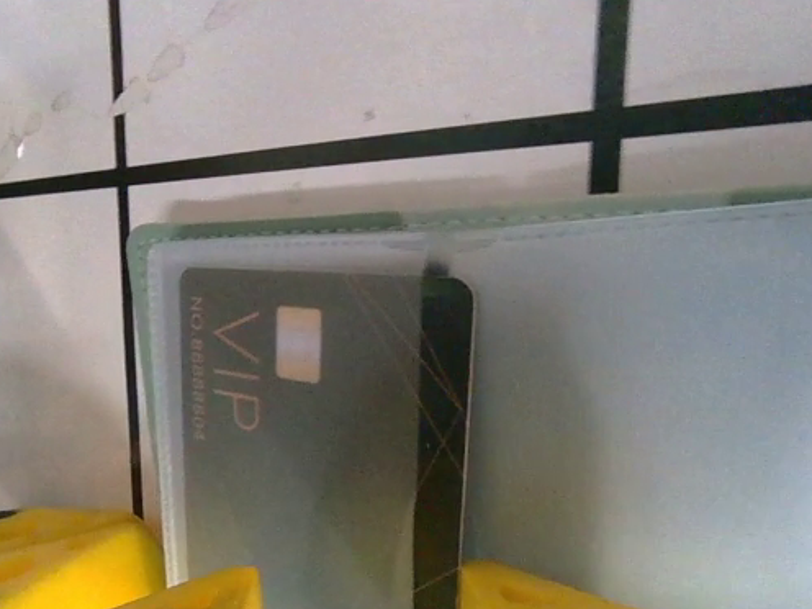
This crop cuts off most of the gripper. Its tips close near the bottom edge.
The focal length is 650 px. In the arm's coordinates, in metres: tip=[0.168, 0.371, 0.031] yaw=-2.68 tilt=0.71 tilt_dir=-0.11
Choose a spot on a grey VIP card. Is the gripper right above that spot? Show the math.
Grey VIP card: pixel (306, 487)
Going straight down, the gripper lands at: (374, 585)
Error right in the image ≈ -0.011 m
Error up in the image ≈ 0.013 m
Image right, in the arm's axes = (cos(yaw), sin(yaw)) = (cos(-2.68), sin(-2.68)) = (-0.895, -0.445)
Image up, in the arm's axes = (-sin(yaw), cos(yaw)) = (0.445, -0.895)
Move = error right · image right + error up · image up = -0.011 · (-0.895, -0.445) + 0.013 · (0.445, -0.895) = (0.016, -0.007) m
Target = tip + move = (0.168, 0.371) + (0.016, -0.007) = (0.184, 0.364) m
Length of the move = √(0.016² + (-0.007)²) = 0.017 m
Lined up (within 0.02 m)? 0.017 < 0.02, so yes
